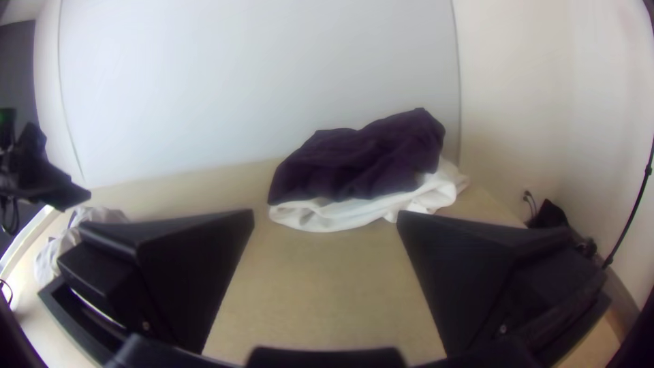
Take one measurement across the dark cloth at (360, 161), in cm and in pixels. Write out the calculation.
True span ≈ 25.6 cm
Edges: (272, 181), (442, 143)
Span in pixels = sqrt((442 - 272)^2 + (181 - 143)^2) = 174 px
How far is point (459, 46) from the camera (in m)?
0.657
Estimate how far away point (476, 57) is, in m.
0.661
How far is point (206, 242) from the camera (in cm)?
6.6
